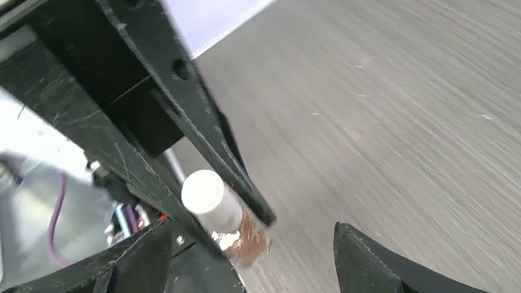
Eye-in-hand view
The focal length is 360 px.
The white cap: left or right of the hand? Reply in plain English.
From the hand's current position, the white cap is to the left.
